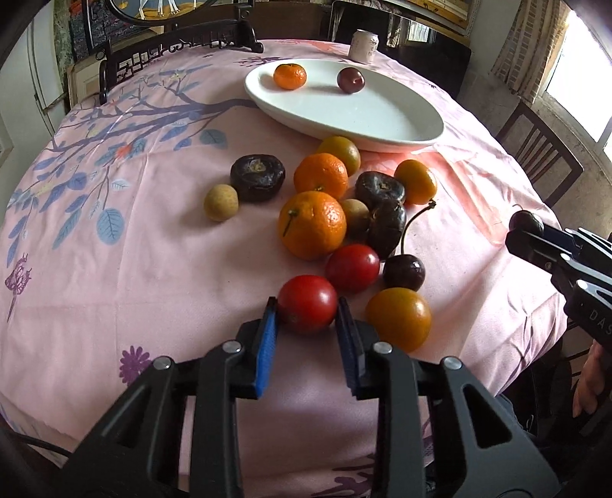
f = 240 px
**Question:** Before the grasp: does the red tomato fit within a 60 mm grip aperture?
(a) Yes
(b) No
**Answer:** a

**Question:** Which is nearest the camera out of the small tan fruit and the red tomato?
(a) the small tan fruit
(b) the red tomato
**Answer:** b

